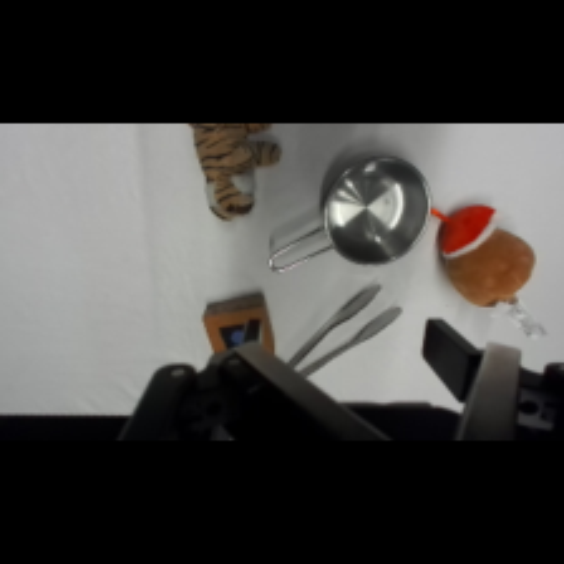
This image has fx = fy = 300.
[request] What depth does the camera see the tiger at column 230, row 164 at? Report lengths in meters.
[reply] 0.340
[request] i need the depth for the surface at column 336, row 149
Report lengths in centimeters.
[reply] 40.0
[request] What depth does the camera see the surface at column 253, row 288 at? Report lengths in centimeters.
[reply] 46.7
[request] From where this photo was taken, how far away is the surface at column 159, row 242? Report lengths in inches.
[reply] 17.1
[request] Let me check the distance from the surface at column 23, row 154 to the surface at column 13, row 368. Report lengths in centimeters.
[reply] 34.3
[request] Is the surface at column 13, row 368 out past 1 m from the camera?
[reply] No.
